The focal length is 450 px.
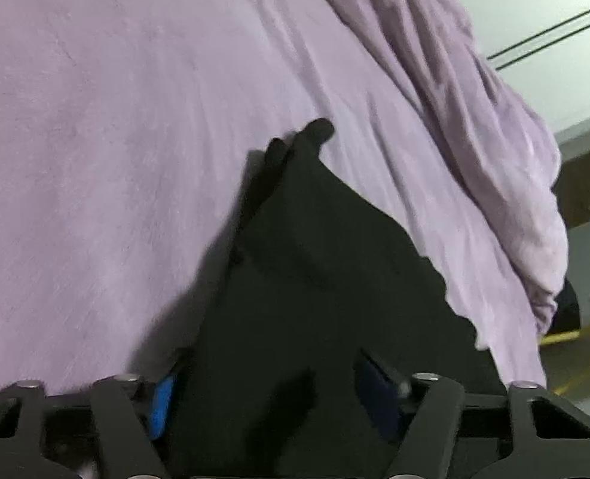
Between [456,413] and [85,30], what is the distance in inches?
7.39

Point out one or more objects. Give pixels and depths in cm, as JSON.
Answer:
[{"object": "garment", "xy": [309, 285], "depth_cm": 18.4}]

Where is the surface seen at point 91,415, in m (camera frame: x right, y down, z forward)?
(-0.041, 0.036, 0.079)

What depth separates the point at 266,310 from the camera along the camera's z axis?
0.162 m

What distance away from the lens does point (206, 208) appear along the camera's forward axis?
0.586 feet

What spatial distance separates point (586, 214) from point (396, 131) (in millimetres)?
3003

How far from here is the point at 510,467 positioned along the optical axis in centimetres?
6.1

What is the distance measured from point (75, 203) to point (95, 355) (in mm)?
48

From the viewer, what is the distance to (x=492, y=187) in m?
0.704

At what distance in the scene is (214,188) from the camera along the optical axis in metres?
0.189

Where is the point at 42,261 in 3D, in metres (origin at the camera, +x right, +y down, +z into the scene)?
(-0.071, 0.006, 0.111)

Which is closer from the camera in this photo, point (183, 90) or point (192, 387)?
point (192, 387)

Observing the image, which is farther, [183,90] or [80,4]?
[183,90]

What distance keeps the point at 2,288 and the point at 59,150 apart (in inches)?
2.07

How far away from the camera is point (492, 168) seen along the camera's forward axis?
2.250 feet

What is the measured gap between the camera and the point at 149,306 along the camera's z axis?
0.137 metres

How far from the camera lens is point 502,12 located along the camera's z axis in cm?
156.5
